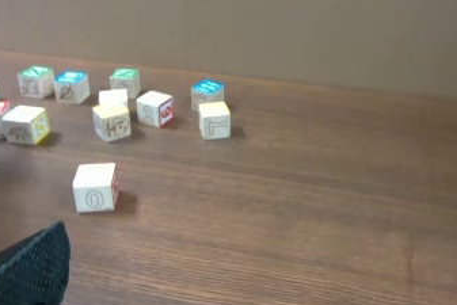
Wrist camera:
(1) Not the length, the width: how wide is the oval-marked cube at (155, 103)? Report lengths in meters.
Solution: 0.039 meters
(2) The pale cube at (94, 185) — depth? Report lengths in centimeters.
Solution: 35.9 centimeters
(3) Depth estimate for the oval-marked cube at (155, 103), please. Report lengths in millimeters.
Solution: 495 millimeters
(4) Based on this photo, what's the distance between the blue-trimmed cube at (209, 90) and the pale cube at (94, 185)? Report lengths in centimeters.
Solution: 20.0 centimeters
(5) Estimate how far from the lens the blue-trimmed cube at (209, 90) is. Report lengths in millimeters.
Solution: 530 millimeters
